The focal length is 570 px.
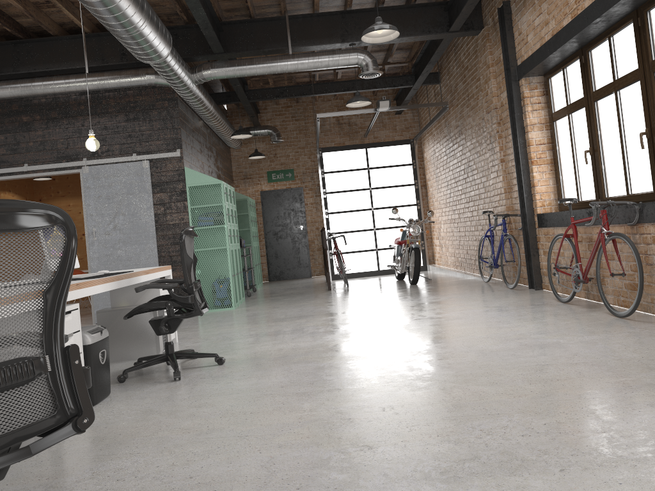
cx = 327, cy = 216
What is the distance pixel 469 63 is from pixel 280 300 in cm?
471

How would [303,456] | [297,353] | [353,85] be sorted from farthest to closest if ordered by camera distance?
[353,85]
[297,353]
[303,456]

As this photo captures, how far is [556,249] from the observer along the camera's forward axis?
6320mm

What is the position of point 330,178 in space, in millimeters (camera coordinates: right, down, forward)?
(67, -903, 13196)

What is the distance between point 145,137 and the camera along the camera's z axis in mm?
8095

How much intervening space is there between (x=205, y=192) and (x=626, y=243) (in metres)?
5.79

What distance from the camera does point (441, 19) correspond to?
802cm

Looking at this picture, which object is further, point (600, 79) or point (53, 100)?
point (53, 100)

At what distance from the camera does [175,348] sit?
5.29 meters

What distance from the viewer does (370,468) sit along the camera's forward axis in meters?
2.16

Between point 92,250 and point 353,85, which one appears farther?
point 353,85

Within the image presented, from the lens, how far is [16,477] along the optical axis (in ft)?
8.03

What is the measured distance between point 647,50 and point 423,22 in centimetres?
379

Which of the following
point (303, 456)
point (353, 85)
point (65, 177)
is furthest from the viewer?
point (65, 177)

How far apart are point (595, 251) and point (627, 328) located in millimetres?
989

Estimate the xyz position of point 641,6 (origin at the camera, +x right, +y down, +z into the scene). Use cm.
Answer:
(264, -176, 475)

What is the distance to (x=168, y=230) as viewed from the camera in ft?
26.4

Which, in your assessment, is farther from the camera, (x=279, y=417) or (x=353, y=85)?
(x=353, y=85)

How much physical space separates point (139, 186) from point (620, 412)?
6939 millimetres

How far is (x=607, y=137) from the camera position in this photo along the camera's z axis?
5.54 meters

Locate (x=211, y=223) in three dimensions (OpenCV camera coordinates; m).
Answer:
(-1.65, 0.09, 8.07)

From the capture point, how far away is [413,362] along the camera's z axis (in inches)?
149

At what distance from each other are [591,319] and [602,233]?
73 cm
